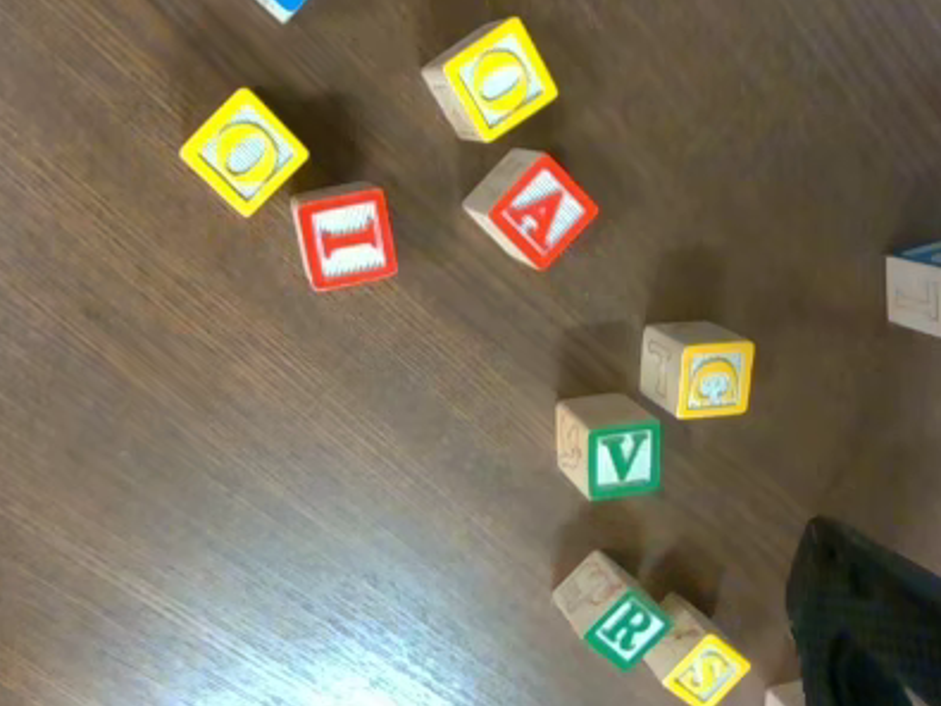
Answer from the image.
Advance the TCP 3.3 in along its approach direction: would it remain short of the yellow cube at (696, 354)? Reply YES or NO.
YES
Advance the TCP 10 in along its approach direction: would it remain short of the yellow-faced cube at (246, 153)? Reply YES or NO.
NO
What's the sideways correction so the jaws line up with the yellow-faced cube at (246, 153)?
Just about 36 mm left.
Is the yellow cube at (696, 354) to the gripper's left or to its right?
I'd say right.
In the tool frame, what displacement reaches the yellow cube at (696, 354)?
Go 128 mm right, 73 mm down and 185 mm forward.
